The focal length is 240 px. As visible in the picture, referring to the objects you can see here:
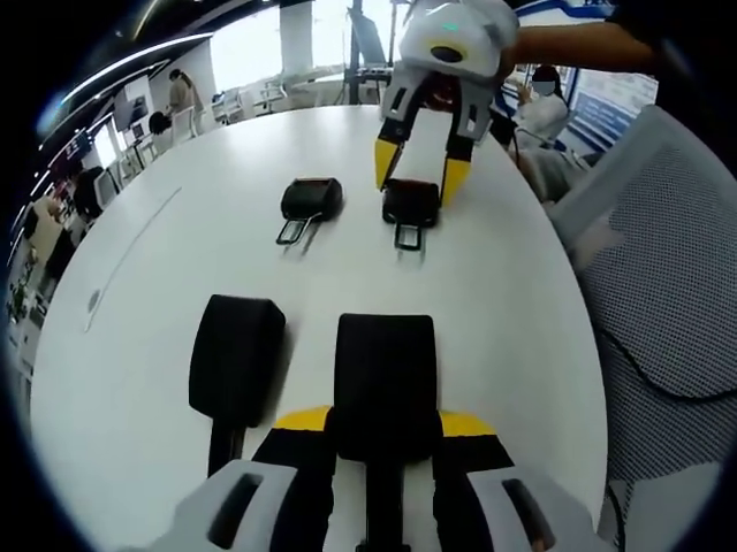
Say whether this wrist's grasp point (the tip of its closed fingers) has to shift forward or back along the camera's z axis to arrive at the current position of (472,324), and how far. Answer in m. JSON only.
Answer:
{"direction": "forward", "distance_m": 0.038}

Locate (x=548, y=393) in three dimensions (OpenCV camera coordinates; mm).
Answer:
(112, 66, 124)

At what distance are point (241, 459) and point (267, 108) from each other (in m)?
4.284

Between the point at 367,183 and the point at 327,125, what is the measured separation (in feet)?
0.865

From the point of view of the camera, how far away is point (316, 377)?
13.3 cm

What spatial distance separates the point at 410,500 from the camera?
3.68 inches

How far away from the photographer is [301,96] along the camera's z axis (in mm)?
2552

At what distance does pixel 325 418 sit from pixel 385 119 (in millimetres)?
231

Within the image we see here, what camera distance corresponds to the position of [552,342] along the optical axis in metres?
0.145

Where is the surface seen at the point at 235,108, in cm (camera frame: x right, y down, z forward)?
(-222.2, -286.7, 240.7)

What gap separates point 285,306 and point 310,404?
0.069 metres

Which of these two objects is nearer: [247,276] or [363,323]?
[363,323]

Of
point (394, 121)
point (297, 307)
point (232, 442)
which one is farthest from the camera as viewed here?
point (394, 121)

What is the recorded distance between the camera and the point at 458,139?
17.5 centimetres

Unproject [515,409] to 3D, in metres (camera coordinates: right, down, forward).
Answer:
(0.083, 0.071, 0.120)

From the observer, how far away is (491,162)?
302mm

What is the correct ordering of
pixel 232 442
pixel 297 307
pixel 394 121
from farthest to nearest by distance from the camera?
pixel 394 121 → pixel 297 307 → pixel 232 442

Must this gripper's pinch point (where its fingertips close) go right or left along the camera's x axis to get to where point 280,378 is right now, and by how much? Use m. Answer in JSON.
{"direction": "left", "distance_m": 0.063}

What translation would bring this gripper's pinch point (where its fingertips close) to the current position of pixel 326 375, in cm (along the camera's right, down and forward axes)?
(-3.5, -1.2, 1.8)

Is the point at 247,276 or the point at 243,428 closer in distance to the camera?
the point at 243,428

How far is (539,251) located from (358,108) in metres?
0.551

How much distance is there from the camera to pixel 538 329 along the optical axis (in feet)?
0.495

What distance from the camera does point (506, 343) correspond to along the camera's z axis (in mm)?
146

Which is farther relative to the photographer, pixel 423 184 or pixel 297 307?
pixel 423 184

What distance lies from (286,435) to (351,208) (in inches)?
7.75

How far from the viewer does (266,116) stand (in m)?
0.505

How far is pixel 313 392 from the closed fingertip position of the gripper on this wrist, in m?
0.043
